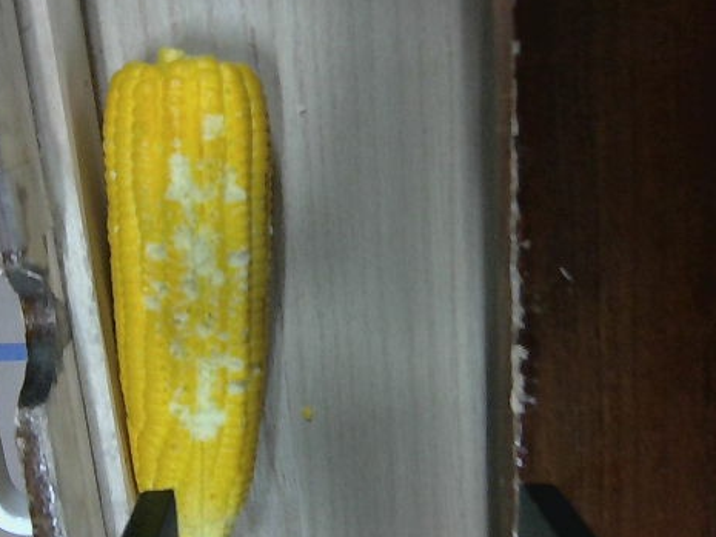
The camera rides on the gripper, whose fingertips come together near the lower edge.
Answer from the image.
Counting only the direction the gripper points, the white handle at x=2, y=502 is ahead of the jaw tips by 3 inches.
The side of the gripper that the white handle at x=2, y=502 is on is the left.
